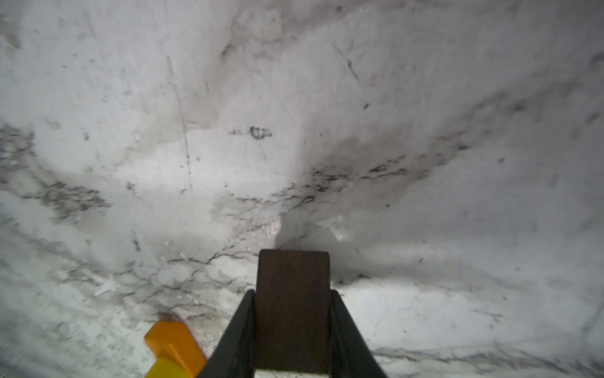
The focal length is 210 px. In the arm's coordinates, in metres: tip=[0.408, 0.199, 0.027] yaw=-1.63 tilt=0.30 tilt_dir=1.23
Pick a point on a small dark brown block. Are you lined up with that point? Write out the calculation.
Small dark brown block: pixel (293, 278)
Spot straight below the gripper: (291, 302)
Error right in the image ≈ 0.002 m
Error up in the image ≈ 0.017 m
Image right, in the arm's axes = (cos(yaw), sin(yaw)) = (cos(-1.63), sin(-1.63)) = (-0.059, -0.998)
Image up, in the arm's axes = (-sin(yaw), cos(yaw)) = (0.998, -0.059)
Move = error right × image right + error up × image up = 0.002 × (-0.059, -0.998) + 0.017 × (0.998, -0.059) = (0.017, -0.003) m
Goal = tip + move = (0.408, 0.199) + (0.017, -0.003) = (0.425, 0.196) m
Distance to move = √(0.017² + (-0.003)²) = 0.017 m
Lined up (within 0.02 m)? 0.017 < 0.02, so yes
